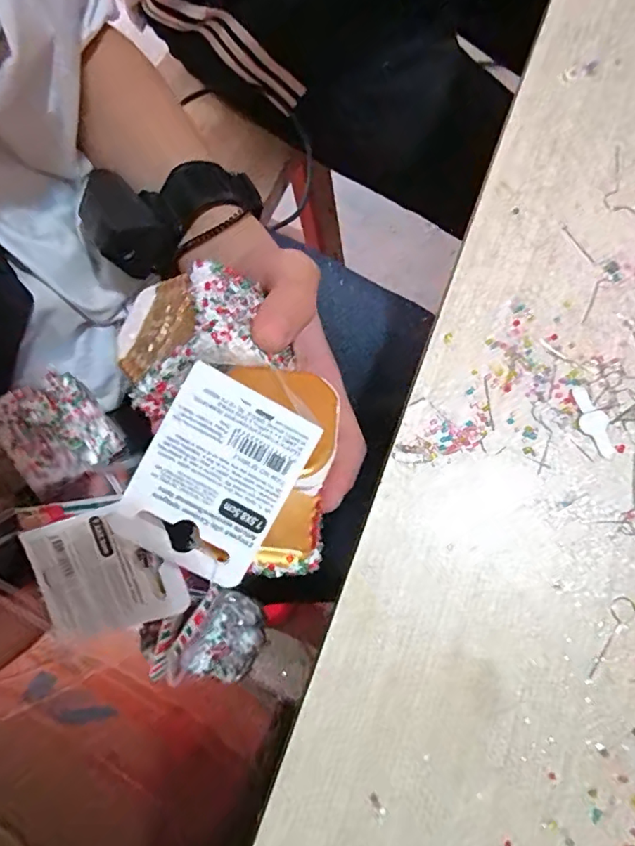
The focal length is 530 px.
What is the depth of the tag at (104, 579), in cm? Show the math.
Edges: (47, 614), (180, 569)
True size ≈ 5.1 cm
Size in the image = √((180 − 47)² + (614 − 569)²) = 140 px
Distance = focal length × true size ÷ size in the image = 530 × 5.1 ÷ 140 = 19.3 cm
